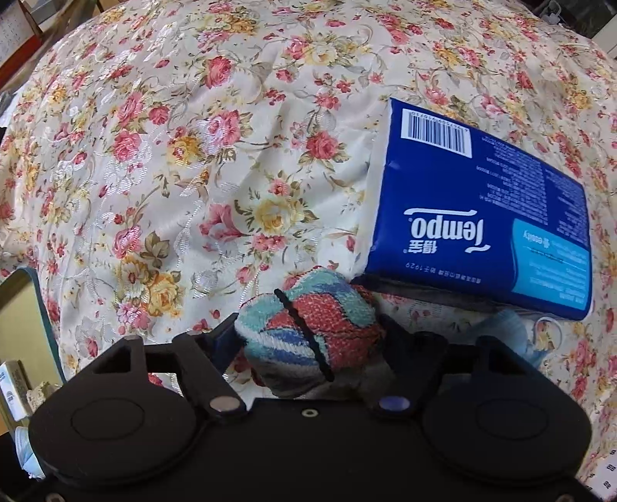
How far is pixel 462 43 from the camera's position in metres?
0.204

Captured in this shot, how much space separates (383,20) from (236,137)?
18.8cm

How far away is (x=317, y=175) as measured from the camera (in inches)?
6.92

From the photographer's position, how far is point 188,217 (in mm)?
159

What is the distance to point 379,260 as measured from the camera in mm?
114

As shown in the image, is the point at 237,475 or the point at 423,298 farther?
the point at 423,298

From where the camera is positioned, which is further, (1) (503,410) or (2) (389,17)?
(2) (389,17)

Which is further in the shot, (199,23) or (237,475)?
(199,23)

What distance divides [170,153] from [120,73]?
0.416ft

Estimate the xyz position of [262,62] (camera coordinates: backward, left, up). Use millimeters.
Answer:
(-176, 36, 139)

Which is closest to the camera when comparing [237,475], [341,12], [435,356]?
[237,475]

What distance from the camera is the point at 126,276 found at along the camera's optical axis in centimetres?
15.3

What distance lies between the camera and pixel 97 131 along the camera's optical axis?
0.170 meters

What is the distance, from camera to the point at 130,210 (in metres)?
0.158

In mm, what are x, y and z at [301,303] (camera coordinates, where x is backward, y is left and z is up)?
(-116, 4, -21)

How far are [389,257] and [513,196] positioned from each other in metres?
0.076

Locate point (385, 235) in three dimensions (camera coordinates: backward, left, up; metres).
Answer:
(-0.114, -0.030, 0.007)

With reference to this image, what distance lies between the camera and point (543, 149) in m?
0.191

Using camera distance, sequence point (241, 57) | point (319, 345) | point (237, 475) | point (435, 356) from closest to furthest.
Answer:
point (237, 475)
point (435, 356)
point (319, 345)
point (241, 57)

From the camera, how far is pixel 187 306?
15.5cm

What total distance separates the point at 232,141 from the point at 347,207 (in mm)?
84

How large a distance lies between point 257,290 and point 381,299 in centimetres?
7.2
